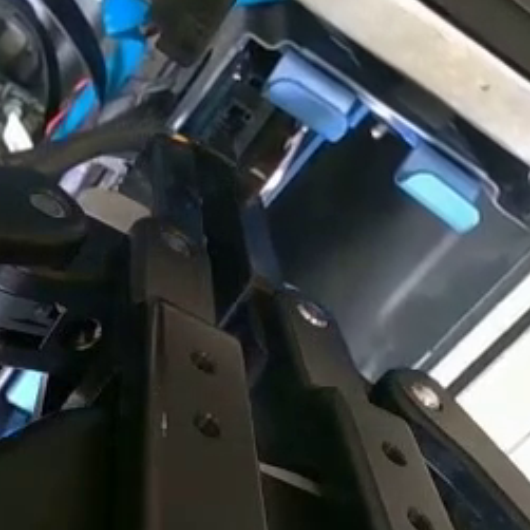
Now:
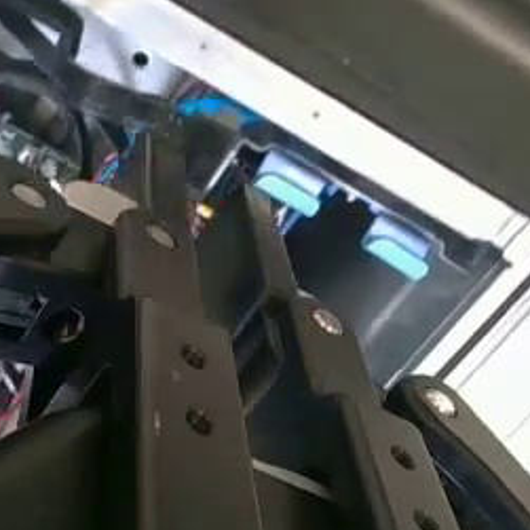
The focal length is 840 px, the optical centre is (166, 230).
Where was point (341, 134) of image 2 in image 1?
[381, 18]
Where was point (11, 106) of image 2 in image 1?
out of view
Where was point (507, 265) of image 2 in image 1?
out of view
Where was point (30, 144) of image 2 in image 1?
out of view
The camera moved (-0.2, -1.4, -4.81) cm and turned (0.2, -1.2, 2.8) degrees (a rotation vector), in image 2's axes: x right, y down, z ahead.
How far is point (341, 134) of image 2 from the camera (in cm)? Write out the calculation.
Match in image 1: (381, 18)
Lens distortion: small
Without the rotation = (381, 18) rotated by (-0.2, 1.2, -2.8) degrees = (389, 9)
Disparity in y = 9 − 134 = -125 px
Pixels from centre = 9 − 230 = -221 px
Depth = (focal length × move down − pixels from centre × move ahead) ÷ disparity = (840 × (-1.4) − (-221) × (-4.81)) ÷ (-125) = (-1176 − 1063.01) ÷ (-125) = -2239.01 ÷ (-125) = 17.9 cm
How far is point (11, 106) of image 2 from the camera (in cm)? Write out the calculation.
Match in image 1: out of view, so can't triangulate
Depth by eye ≈ 34.7 cm
